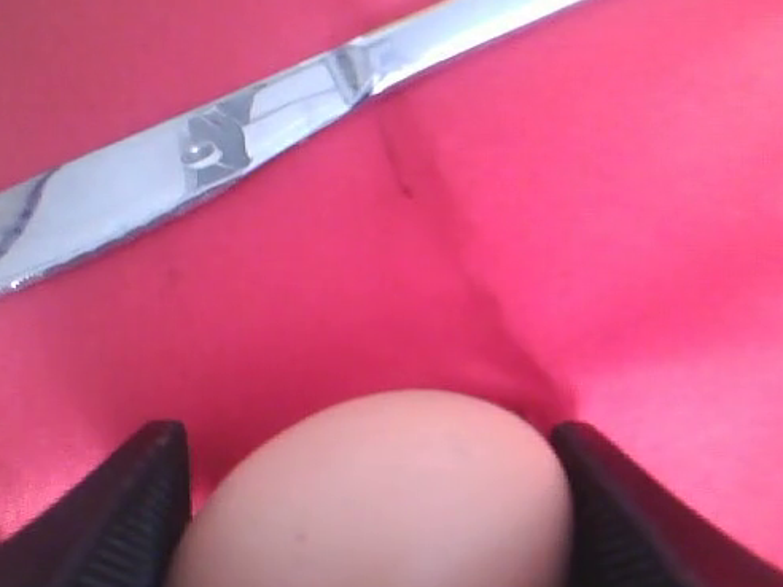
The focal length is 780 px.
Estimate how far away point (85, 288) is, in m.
0.13
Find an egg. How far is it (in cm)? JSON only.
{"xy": [389, 538], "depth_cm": 9.0}
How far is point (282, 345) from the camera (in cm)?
13.0
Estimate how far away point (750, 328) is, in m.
0.13
